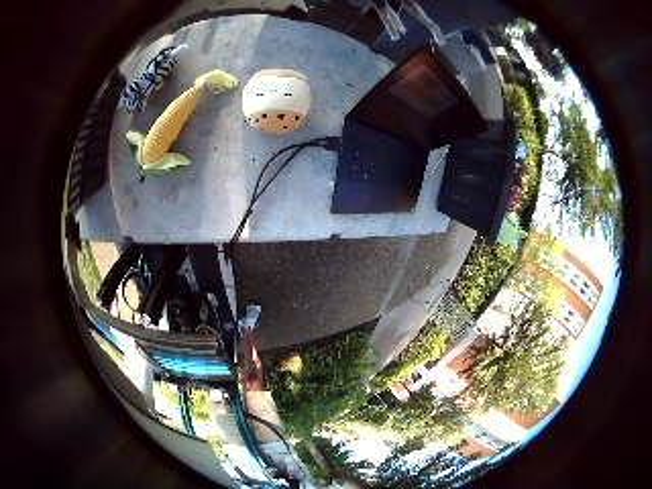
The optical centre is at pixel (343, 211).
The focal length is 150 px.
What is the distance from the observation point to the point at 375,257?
1358 mm

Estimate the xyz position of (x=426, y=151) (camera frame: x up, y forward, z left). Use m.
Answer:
(0.262, 0.467, -0.309)

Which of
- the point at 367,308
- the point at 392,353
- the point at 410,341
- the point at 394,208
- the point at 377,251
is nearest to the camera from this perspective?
the point at 394,208

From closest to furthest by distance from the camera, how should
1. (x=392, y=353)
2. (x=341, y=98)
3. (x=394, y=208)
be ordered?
(x=341, y=98), (x=394, y=208), (x=392, y=353)

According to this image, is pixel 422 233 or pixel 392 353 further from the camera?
pixel 392 353

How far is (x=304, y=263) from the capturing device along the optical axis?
1.04 meters

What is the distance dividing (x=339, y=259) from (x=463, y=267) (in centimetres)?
378.2

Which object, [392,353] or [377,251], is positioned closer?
[377,251]

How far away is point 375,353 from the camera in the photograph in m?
1.61

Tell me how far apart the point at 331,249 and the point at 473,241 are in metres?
3.78

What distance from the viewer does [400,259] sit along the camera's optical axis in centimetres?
157.2

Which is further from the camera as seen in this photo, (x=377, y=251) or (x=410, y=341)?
(x=410, y=341)

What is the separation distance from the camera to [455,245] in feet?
7.59

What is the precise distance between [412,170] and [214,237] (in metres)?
0.60

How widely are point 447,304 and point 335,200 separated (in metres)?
4.60

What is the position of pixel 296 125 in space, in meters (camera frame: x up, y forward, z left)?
(0.177, 0.236, 0.078)

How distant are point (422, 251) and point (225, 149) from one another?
6.647 ft

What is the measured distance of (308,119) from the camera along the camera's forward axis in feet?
0.95

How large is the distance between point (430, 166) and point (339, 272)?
996 millimetres

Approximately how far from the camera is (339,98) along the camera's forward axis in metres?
0.30

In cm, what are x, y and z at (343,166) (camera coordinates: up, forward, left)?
(14.3, 35.6, -0.7)

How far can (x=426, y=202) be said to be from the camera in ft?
1.98

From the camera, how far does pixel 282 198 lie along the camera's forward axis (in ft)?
1.11
